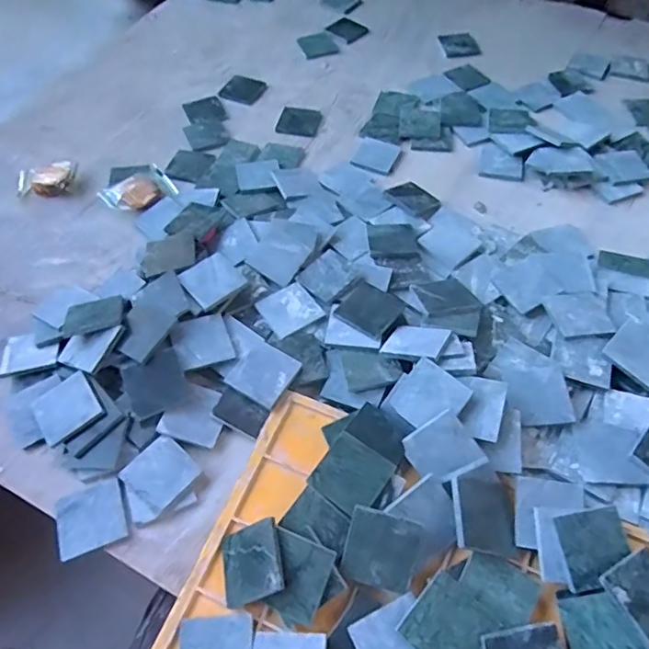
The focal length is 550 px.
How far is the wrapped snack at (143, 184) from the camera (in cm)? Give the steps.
Endpoints: (97, 194), (175, 185)
Real size ~ 9.1 cm
Size in the image = sqrt((175 - 97)**2 + (194 - 185)**2) = 79 px
Depth = focal length * real size / size in the image = 550 * 9.1 / 79 = 63.4 cm
